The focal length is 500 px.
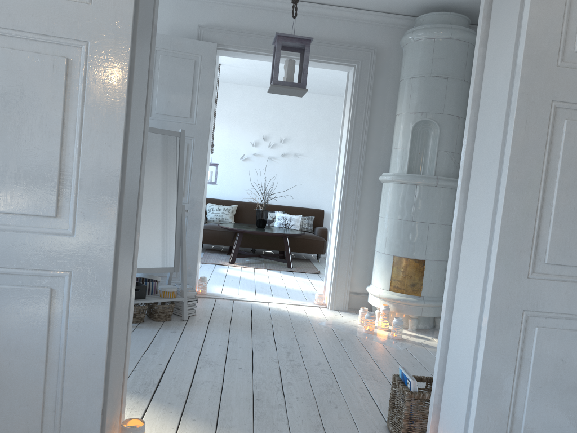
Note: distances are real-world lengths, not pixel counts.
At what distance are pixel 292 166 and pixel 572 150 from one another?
23.3 ft

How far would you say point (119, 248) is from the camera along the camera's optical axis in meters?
1.69

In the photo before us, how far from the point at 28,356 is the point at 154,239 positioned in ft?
7.57

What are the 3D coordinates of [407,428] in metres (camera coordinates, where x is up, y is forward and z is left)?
(-0.90, 2.23, -0.53)

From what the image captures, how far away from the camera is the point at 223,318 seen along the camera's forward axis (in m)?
4.08

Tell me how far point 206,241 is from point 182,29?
12.4 feet

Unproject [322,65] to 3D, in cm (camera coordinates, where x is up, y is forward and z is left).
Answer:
(152, 475, -32)

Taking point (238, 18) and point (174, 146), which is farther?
point (238, 18)

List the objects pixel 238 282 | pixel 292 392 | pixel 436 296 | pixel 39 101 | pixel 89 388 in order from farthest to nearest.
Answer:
pixel 238 282, pixel 436 296, pixel 292 392, pixel 89 388, pixel 39 101

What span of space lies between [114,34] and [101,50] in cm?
6

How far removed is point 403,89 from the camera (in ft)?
14.5

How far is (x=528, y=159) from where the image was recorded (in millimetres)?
1687

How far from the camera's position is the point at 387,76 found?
4.74m

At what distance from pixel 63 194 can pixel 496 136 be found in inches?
58.9

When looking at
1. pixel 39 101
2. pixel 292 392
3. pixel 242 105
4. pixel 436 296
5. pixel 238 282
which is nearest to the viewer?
pixel 39 101

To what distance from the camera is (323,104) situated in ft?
28.4

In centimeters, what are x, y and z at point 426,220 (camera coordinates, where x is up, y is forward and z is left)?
(5, 423, -117)

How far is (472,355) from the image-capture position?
1827 millimetres

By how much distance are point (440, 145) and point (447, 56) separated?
737 millimetres

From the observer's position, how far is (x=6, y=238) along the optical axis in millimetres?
1536

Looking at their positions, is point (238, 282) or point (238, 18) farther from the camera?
point (238, 282)

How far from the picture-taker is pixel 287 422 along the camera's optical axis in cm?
238

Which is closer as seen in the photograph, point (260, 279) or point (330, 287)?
point (330, 287)
